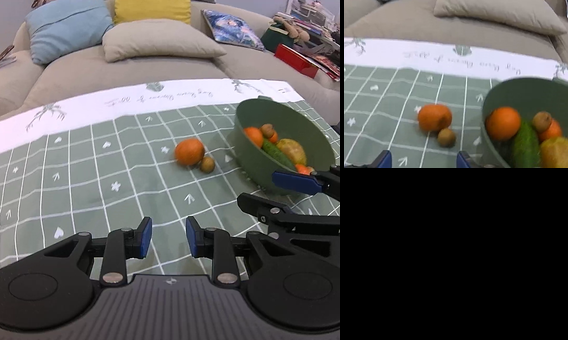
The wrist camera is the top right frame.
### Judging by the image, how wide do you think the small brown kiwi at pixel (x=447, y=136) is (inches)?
1.0 inches

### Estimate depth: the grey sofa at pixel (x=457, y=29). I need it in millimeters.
617 millimeters

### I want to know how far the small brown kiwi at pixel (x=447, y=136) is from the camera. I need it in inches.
10.9 inches

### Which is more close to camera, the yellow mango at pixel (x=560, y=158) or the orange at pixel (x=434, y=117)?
The yellow mango

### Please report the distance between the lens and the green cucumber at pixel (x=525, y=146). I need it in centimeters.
20.8 centimeters

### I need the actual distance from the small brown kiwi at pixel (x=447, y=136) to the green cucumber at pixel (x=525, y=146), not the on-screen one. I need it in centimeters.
10.3 centimeters

